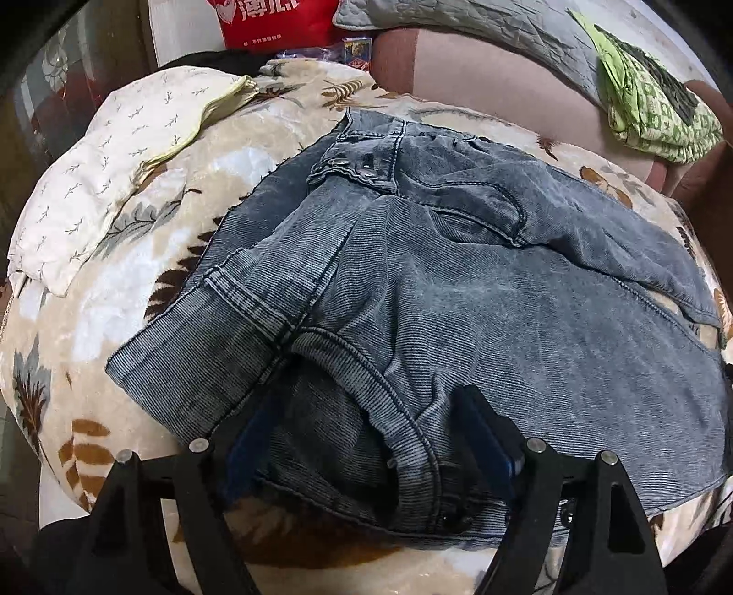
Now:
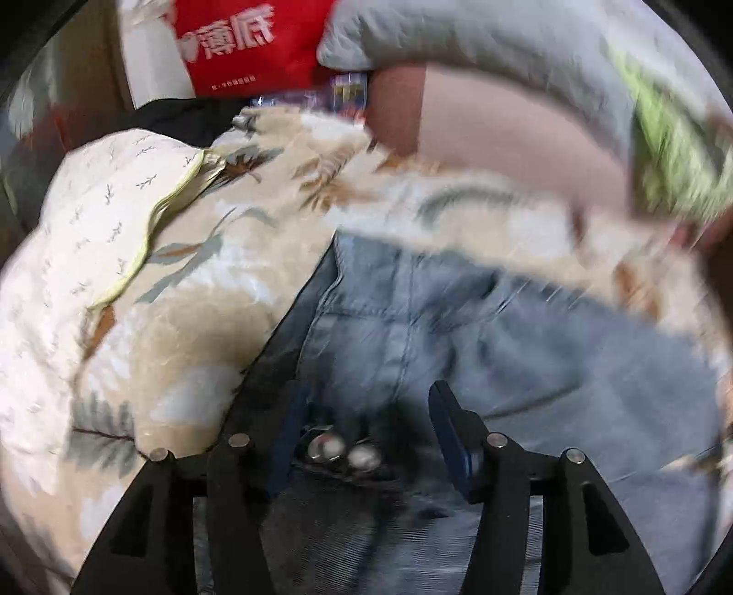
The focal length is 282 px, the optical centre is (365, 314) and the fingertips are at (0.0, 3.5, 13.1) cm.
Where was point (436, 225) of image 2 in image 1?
[424, 119]
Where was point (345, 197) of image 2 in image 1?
[355, 106]
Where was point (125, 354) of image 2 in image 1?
[176, 177]
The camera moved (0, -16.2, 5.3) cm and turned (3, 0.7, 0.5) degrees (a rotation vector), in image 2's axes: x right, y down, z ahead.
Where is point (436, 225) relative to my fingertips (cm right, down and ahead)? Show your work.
Match in image 1: (424, 119)
Lens distortion: too large to triangulate
Estimated depth ≈ 27.9 cm
Right of the camera ≈ 7.5 cm
Down from the camera ≈ -9.3 cm
Offset = (right, down, depth) - fingertips = (7.5, -9.3, 27.9) - (0.0, 3.5, 13.1) = (7.5, -12.8, 14.8) cm
Would the fingertips close on that exact spot? no
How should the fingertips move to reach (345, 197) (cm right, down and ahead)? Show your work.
Match in image 1: (355, 106)
Lens distortion: too large to triangulate
Estimated depth ≈ 30.6 cm
Right of the camera ≈ -2.3 cm
Down from the camera ≈ -13.6 cm
Offset = (right, down, depth) - fingertips = (-2.3, -13.6, 30.6) - (0.0, 3.5, 13.1) = (-2.3, -17.1, 17.5) cm
Would the fingertips close on that exact spot? no
